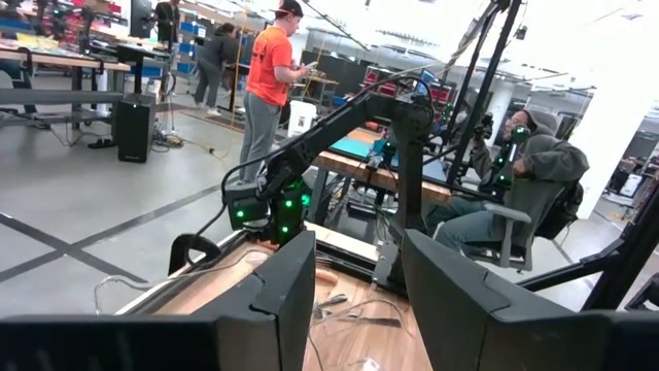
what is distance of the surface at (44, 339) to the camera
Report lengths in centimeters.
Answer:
~3.5 centimeters.
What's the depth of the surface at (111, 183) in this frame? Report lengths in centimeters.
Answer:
~285.1 centimeters.
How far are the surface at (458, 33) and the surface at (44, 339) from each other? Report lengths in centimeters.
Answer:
~572.0 centimeters.
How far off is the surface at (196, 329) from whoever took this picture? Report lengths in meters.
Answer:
~0.034 meters.
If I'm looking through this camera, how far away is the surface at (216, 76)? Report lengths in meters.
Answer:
~5.086 meters.
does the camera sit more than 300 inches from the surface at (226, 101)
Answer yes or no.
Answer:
No.
